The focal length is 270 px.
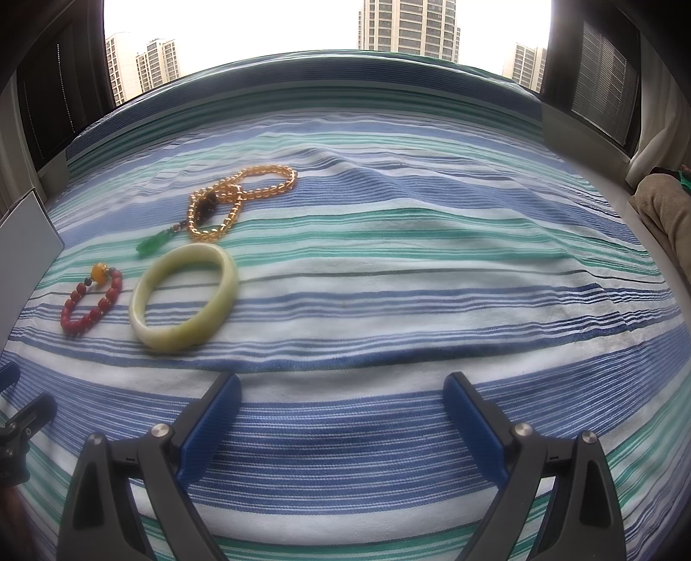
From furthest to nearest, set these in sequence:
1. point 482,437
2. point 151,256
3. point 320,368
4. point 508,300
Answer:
1. point 151,256
2. point 508,300
3. point 320,368
4. point 482,437

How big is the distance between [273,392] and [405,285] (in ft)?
0.305

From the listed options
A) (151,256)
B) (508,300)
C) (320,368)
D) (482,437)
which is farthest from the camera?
(151,256)

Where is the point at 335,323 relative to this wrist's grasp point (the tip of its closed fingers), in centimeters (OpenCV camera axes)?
(-0.5, -2.3, 0.7)

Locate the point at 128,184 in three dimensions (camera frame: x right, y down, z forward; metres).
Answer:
(-0.315, -0.166, 0.271)

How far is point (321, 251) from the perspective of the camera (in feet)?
0.553

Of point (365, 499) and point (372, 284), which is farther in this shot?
point (372, 284)

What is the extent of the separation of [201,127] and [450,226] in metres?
0.509

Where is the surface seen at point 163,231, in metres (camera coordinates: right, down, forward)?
(-0.149, -0.054, 0.180)

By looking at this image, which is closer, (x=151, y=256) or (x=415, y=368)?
(x=415, y=368)

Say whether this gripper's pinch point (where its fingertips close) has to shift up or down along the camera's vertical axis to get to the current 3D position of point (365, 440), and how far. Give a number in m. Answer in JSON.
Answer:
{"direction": "down", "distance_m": 0.024}

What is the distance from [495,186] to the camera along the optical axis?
241mm

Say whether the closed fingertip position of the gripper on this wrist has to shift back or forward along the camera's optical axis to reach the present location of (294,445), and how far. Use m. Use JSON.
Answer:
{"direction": "back", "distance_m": 0.031}

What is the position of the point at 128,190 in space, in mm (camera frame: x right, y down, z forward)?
(-294, -145, 255)

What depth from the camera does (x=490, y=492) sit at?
81 mm

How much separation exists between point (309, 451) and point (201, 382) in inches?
2.42

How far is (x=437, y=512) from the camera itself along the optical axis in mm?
78

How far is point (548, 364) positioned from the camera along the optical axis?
0.118 meters

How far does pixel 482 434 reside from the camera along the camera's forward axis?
7.4cm

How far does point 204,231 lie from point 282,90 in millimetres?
400

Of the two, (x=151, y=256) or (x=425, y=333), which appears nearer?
(x=425, y=333)

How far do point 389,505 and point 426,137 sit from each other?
0.418 metres

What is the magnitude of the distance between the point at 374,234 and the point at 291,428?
0.437ft

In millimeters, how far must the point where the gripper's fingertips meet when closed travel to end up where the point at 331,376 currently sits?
12

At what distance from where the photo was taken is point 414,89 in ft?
1.288

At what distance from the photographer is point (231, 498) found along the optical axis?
0.081m

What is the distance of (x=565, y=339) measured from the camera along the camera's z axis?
12.7 cm
